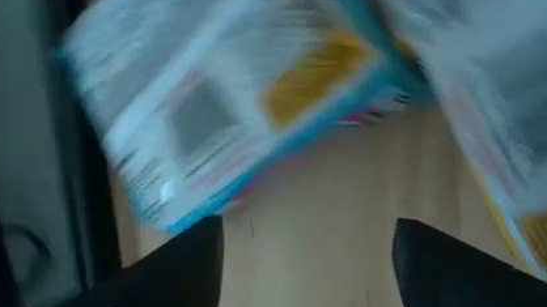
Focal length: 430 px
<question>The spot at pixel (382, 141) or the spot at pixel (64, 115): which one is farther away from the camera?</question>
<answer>the spot at pixel (64, 115)</answer>
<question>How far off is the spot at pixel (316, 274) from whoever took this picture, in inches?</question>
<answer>approximately 7.2 in</answer>
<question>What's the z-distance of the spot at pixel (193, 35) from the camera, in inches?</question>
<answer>approximately 5.8 in</answer>
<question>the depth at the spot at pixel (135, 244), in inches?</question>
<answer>approximately 9.4 in</answer>
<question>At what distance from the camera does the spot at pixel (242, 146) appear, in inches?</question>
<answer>approximately 5.6 in</answer>
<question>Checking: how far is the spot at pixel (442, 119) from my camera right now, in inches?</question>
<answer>approximately 5.7 in</answer>
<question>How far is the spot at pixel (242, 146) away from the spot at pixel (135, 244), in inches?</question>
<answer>approximately 5.1 in</answer>
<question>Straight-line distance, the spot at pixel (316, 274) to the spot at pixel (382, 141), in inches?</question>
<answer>approximately 2.6 in</answer>
